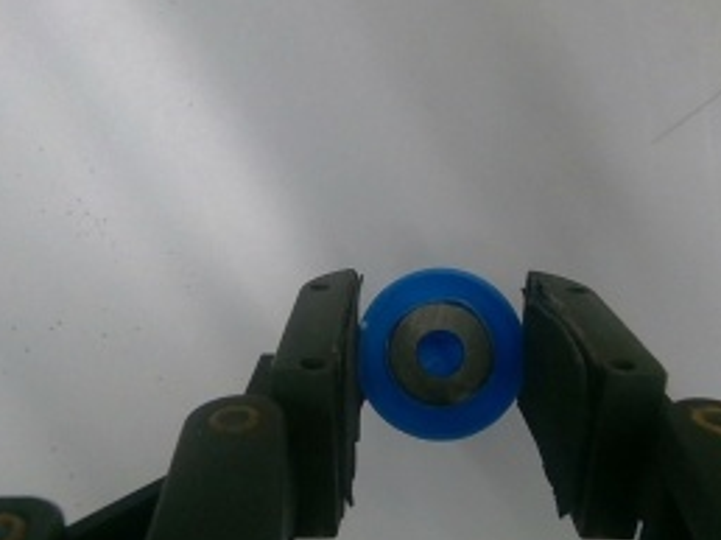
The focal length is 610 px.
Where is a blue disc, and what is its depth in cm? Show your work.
Position in the image: (437, 421)
Edge pixels: (441, 270), (441, 440)
Span in pixels = 440 − 270 = 170 px
Actual span ≈ 2.5 cm
Depth = focal length × actual span ÷ span in pixels = 610 × 2.5 ÷ 170 = 9.0 cm
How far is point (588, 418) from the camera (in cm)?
7.7
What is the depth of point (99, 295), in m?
0.151
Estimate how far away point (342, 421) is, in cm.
8.2
